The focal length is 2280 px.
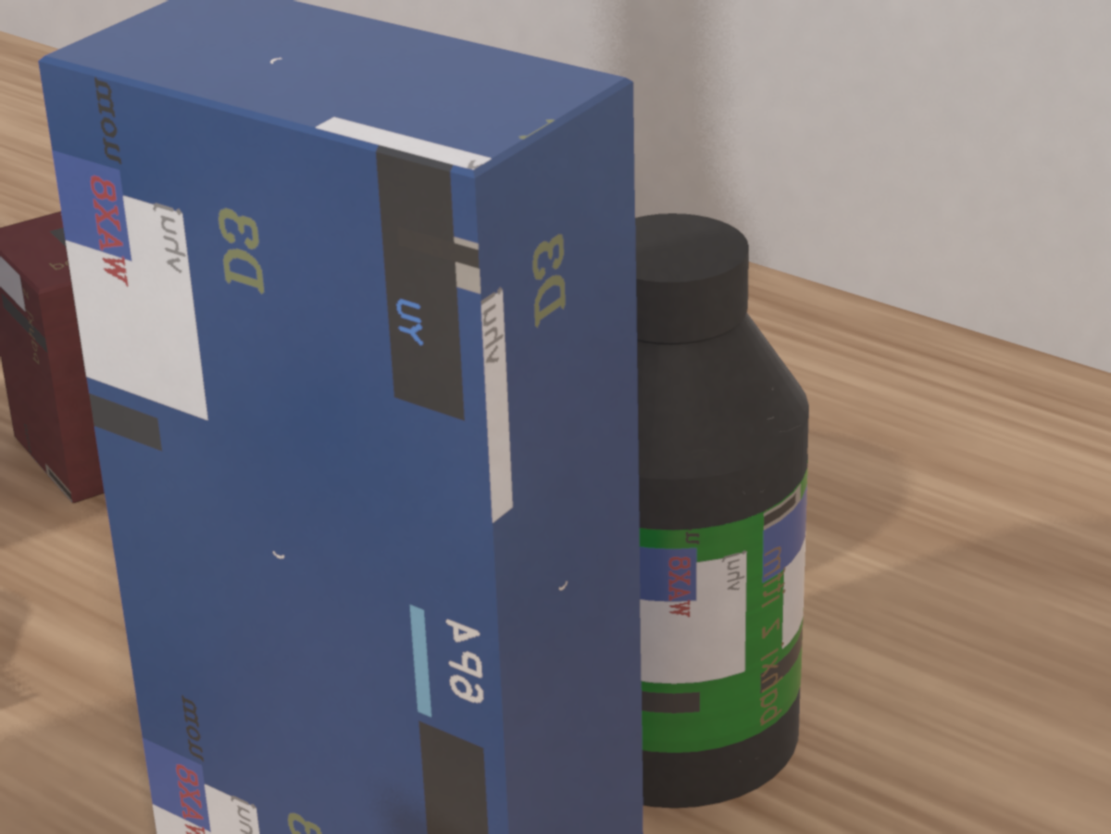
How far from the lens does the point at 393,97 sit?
333 millimetres

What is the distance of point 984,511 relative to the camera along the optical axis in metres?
0.573

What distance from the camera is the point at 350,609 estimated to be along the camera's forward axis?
0.366 meters

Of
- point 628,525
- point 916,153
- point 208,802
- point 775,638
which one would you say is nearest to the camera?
point 628,525

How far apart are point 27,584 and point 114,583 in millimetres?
21

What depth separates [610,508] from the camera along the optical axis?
14.46 inches

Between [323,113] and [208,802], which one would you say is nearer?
[323,113]

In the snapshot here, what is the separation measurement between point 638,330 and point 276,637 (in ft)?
0.326

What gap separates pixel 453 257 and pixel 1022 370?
0.347 m

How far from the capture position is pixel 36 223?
0.589 m

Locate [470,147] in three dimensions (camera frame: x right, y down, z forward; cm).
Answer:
(-1.2, -3.7, 31.6)

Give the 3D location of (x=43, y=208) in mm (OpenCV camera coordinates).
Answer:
(-167, -68, 744)

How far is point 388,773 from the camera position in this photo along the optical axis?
1.247 ft

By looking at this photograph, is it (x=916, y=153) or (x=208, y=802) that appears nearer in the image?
(x=208, y=802)

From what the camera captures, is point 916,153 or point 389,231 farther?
point 916,153

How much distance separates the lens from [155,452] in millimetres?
378

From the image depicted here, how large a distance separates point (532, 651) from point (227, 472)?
0.190 ft

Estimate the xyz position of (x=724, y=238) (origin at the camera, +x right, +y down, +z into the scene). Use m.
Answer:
(0.033, -0.035, 0.445)

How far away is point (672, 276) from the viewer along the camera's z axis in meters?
0.432

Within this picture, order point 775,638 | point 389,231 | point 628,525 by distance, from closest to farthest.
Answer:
point 389,231, point 628,525, point 775,638

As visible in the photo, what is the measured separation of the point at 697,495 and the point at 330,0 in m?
0.371

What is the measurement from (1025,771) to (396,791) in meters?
0.165

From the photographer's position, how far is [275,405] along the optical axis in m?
0.355
